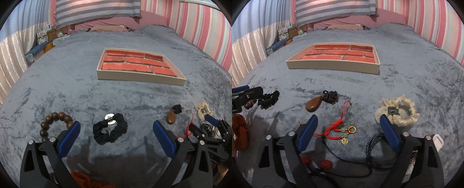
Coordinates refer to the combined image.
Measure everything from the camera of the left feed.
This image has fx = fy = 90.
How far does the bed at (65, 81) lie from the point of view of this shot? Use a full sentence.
Measured from the camera, the bed at (65, 81) is 10.5 inches away.
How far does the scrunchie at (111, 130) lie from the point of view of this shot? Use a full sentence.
Measured from the camera, the scrunchie at (111, 130) is 6.6 inches away.
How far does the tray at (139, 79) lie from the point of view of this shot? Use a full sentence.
Measured from the camera, the tray at (139, 79) is 10.6 inches away.
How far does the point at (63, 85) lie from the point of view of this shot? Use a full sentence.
Measured from the camera, the point at (63, 85) is 9.9 inches away.
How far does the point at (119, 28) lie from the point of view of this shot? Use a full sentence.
Measured from the camera, the point at (119, 28) is 50.8 inches away.
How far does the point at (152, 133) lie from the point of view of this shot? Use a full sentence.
Measured from the camera, the point at (152, 133) is 6.4 inches away.
